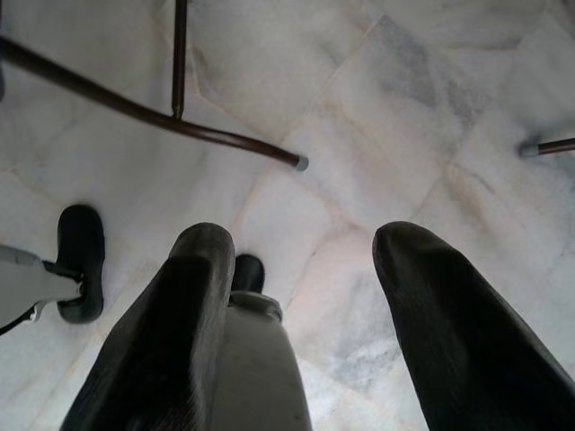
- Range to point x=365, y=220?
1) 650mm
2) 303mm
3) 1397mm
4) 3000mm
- 1
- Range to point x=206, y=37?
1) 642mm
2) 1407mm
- 1
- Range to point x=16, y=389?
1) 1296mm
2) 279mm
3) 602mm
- 3
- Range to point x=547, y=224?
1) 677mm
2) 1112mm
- 1
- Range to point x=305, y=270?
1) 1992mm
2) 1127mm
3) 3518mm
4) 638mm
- 4
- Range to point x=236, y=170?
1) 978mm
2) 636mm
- 2
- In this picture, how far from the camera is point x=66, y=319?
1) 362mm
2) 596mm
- 2
